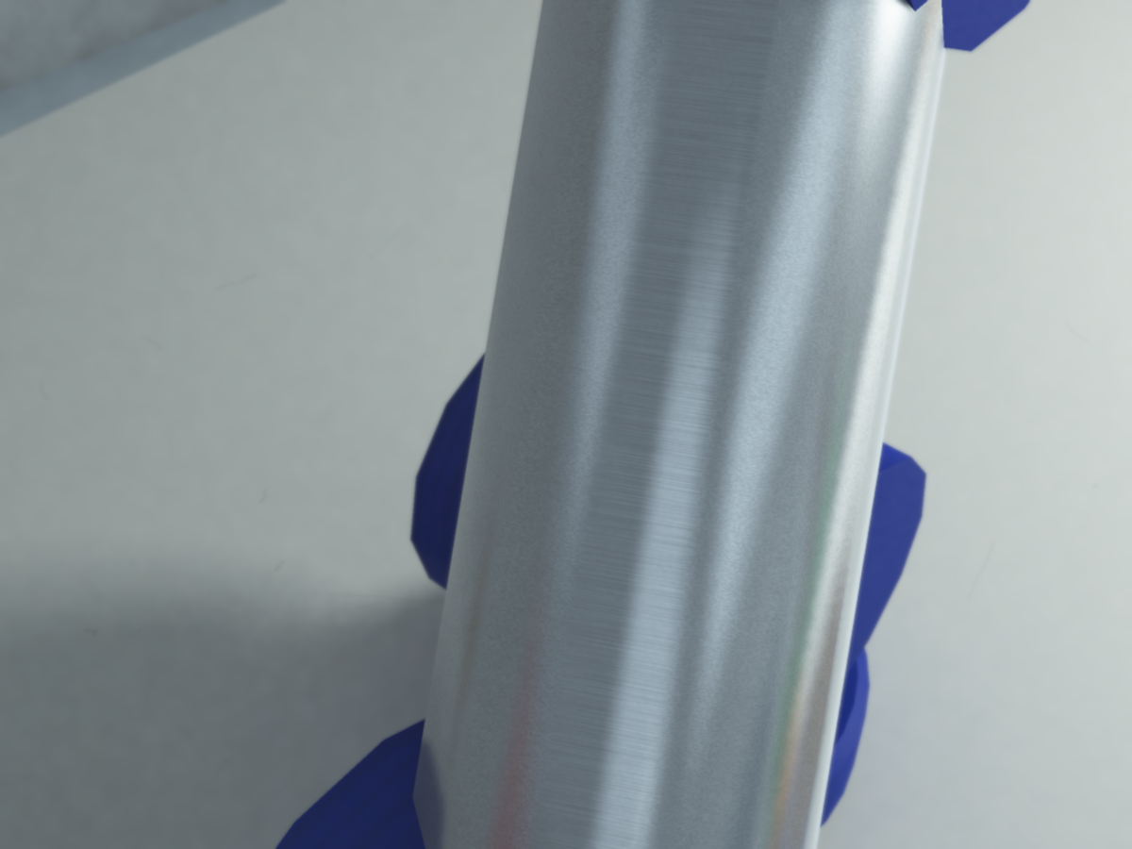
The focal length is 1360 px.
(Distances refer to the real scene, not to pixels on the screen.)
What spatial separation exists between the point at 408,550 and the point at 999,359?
25.8 centimetres

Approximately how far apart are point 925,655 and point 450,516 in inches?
7.39

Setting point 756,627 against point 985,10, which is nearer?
point 756,627

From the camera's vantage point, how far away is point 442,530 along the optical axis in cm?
36.6

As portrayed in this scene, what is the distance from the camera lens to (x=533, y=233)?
23.0 centimetres

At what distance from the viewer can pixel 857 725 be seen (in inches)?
15.77

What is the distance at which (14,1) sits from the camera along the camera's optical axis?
86.33 inches

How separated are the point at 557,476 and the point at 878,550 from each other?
0.544 ft

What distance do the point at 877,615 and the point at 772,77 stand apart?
0.217m

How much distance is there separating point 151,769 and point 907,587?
262 millimetres

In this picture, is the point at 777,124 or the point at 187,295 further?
the point at 187,295

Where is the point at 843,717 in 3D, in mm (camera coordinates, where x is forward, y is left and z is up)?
(399, -82, -86)

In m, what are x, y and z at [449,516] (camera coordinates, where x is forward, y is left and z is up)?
(0.362, 0.031, -0.025)

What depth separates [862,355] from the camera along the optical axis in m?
0.226

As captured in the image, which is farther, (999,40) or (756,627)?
(999,40)

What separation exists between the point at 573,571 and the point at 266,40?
62.9cm

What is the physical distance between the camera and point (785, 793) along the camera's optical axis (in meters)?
0.224

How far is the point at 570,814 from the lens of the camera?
0.215 m

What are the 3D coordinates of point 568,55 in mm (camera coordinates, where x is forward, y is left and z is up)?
(228, 0, 62)

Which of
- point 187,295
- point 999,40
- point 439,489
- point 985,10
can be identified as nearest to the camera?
point 985,10

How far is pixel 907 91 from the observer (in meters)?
0.226

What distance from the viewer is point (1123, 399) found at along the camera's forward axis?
54.5 centimetres

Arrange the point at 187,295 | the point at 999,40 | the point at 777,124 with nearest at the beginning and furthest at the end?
the point at 777,124 < the point at 187,295 < the point at 999,40
